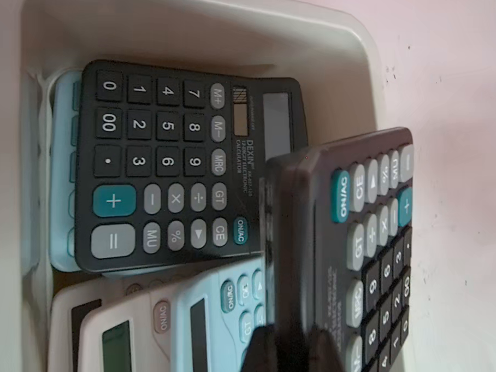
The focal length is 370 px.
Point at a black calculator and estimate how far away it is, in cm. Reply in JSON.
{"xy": [178, 133], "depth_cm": 23.3}
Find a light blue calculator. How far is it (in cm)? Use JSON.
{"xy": [219, 304], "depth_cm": 22.3}
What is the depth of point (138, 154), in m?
0.219
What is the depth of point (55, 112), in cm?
21.6
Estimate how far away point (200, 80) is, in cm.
24.9
